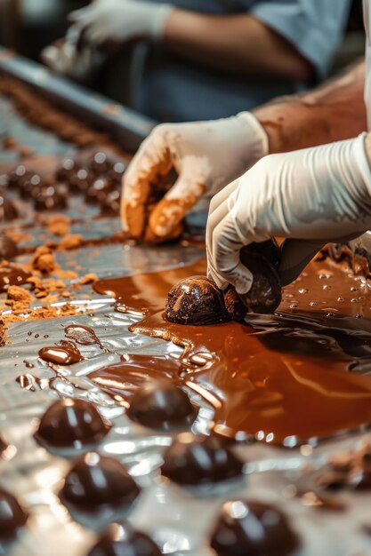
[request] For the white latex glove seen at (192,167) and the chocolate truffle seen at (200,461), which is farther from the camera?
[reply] The white latex glove.
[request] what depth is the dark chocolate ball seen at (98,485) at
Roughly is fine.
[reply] 51 centimeters.
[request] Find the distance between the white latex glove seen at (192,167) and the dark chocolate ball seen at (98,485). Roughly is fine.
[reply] 37 centimeters.
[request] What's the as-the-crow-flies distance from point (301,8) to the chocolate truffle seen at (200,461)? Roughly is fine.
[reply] 71 centimeters.
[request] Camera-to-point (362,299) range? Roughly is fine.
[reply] 69 centimeters.
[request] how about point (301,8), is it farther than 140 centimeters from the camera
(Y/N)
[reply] N.
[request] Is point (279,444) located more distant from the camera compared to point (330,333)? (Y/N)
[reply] N.
